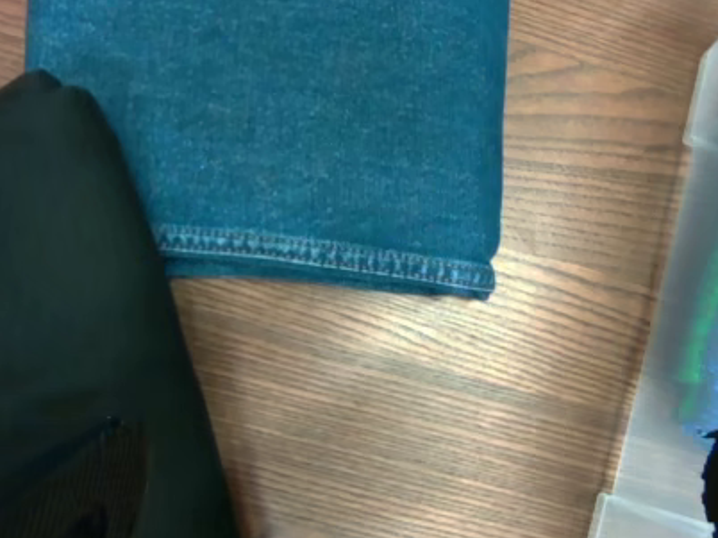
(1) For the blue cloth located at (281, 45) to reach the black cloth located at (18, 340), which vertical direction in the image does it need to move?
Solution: Down.
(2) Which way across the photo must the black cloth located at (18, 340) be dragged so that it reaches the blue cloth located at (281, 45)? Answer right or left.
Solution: Right.
